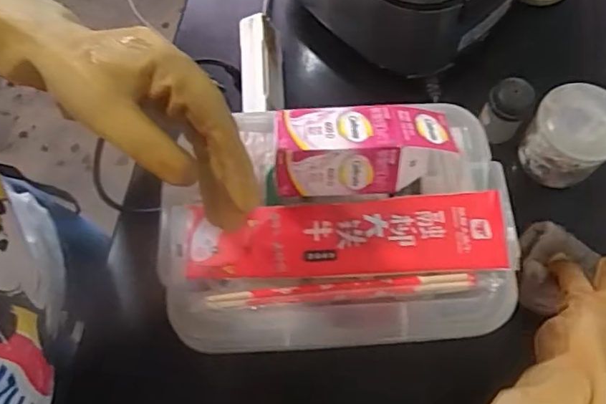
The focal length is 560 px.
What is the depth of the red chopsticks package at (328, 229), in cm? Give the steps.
Edges: (187, 243), (507, 231)
Actual span ≈ 24.1 cm
Apparent span = √((507 − 187)² + (243 − 231)²) = 320 px
Depth = focal length × actual span ÷ apparent span = 560 × 24.1 ÷ 320 = 42.2 cm
